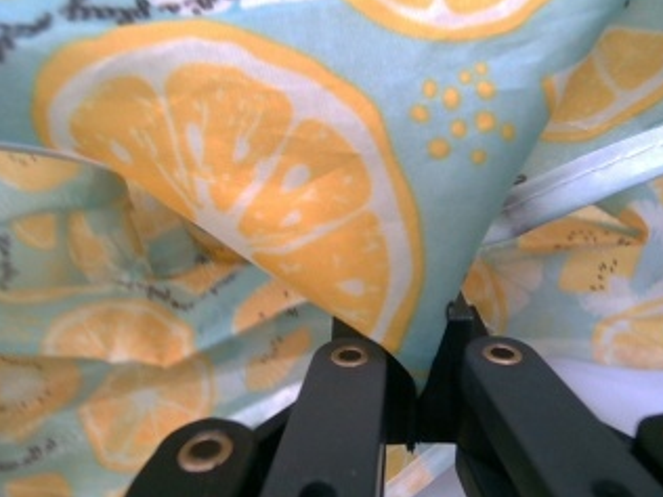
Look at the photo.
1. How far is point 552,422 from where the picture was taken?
2.1 in
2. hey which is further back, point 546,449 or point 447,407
Point 447,407
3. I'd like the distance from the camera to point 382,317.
3.2 in
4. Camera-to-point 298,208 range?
3.1 in
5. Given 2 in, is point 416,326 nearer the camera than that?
No
